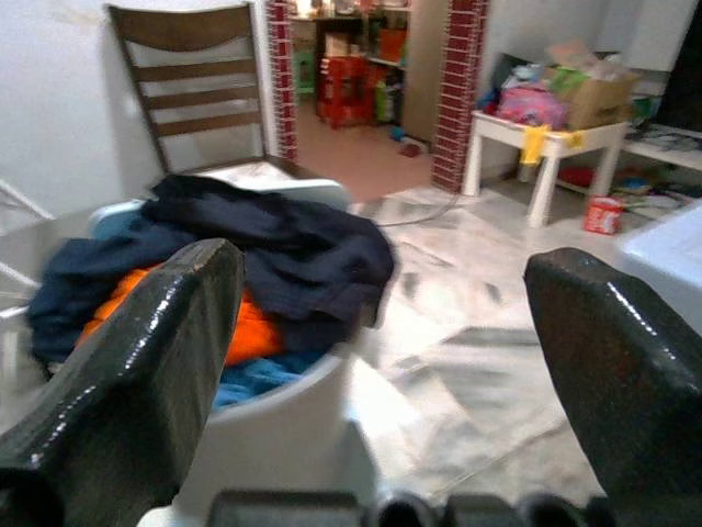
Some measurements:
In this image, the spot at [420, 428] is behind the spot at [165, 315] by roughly 995 millimeters.
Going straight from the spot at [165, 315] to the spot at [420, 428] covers 1084 millimeters.
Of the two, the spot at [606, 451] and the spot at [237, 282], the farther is the spot at [237, 282].
